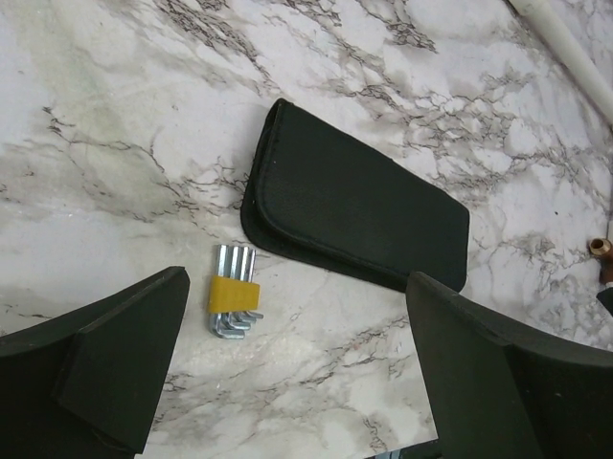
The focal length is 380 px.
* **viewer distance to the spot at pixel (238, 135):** 25.2 cm
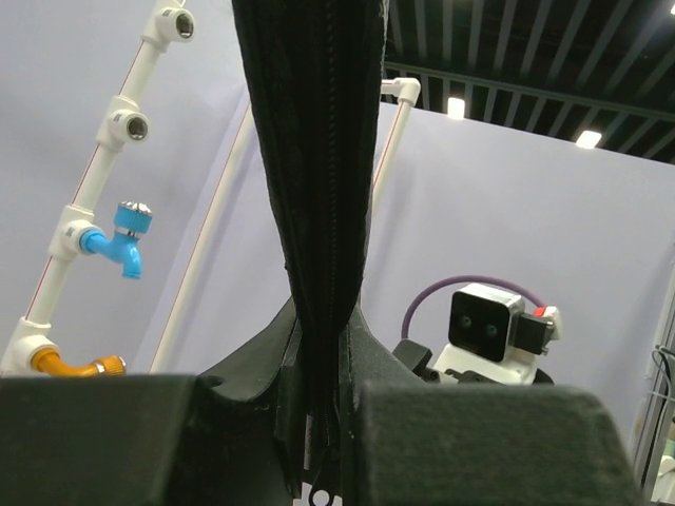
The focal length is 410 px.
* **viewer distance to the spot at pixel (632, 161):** 77.3 cm
